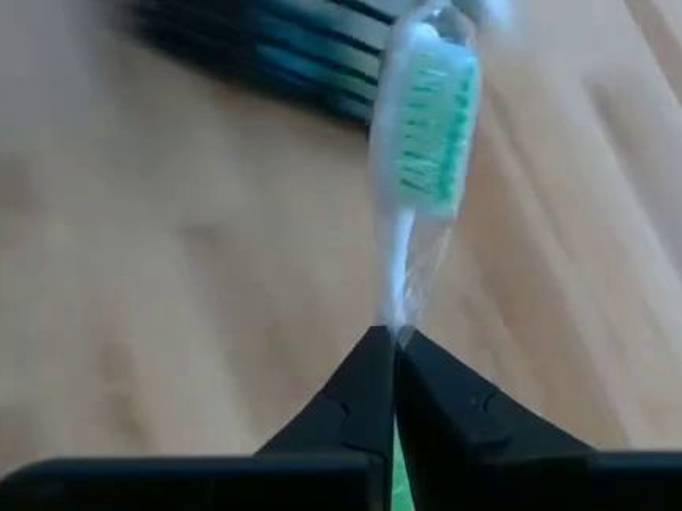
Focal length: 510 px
How much distance separates the camera from the wrapped toothbrush located at x=422, y=148? Reply in plain English.
=> About 4.5 in.
I want to know how far the surface at x=228, y=333 is from the camera. Reply in plain English.
=> 9.5 in or so.
Based on this photo, what's the distance between the surface at x=494, y=413 and the wrapped toothbrush located at x=422, y=148? Reply in plain English.
=> Approximately 2.6 in.
What distance separates the surface at x=281, y=314 from the surface at x=665, y=96? Reply in plain English.
=> Roughly 8.7 in.
Give the depth of the surface at x=665, y=96 relative to the camera. Reply in plain English.
=> About 9.9 in from the camera.
what is distance of the surface at x=281, y=314 to the camera
Reply in plain English.
=> 9.5 in, roughly.
Give the depth of the surface at x=367, y=370 relative to the camera. Reply in plain English.
=> Approximately 3.2 in.
Looking from the camera, how much further away is the surface at x=80, y=88 than the surface at x=372, y=397? Reply in plain English.
=> About 7.3 in further away.
